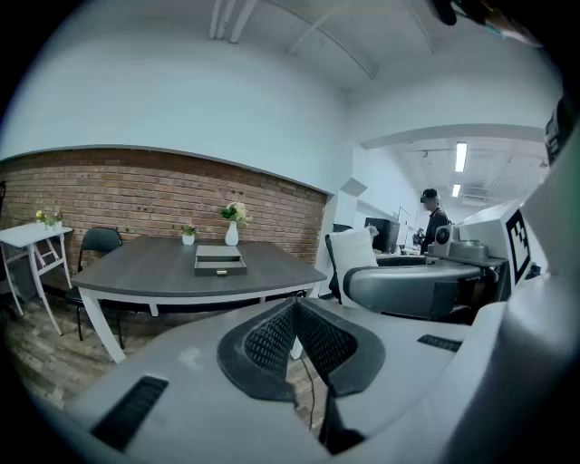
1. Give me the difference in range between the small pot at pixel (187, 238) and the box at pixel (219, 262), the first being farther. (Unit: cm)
17.0
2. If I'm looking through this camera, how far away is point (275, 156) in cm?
115.2
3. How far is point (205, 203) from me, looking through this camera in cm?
102.3
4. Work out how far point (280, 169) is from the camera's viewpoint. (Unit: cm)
120.2
